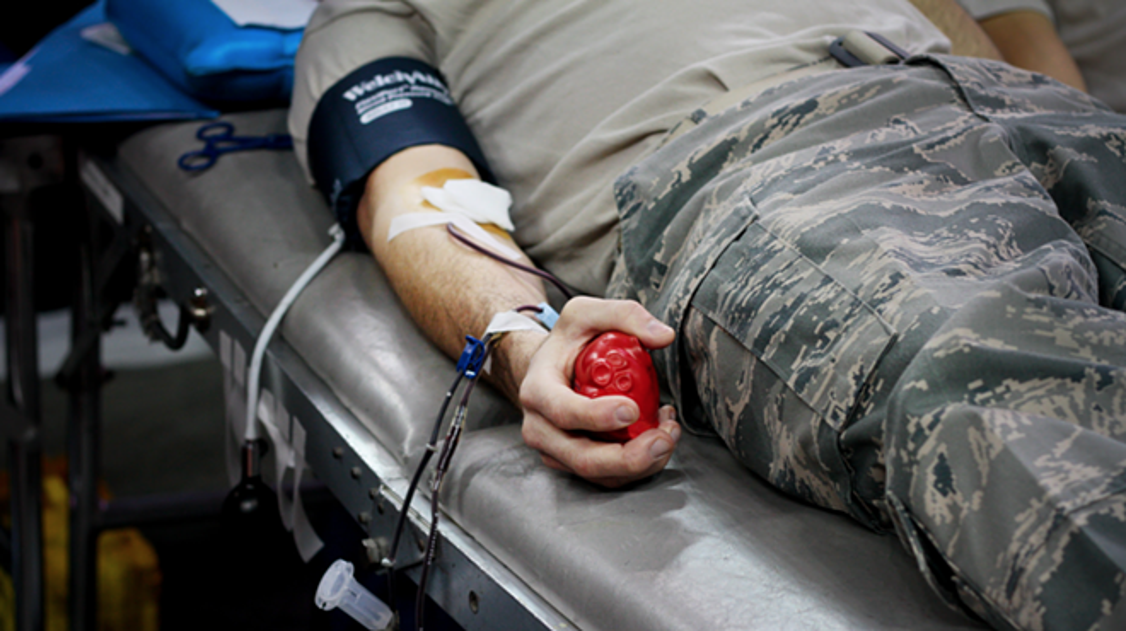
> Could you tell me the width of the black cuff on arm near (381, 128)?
I'd estimate 15.4 centimeters.
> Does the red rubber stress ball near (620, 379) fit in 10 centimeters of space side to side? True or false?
True
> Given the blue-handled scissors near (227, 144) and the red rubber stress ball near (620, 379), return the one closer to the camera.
The red rubber stress ball sits closer.
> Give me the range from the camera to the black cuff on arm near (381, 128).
About 129.1 centimeters from the camera.
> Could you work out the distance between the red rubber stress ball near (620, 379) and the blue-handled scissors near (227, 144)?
Looks like 68.3 centimeters.
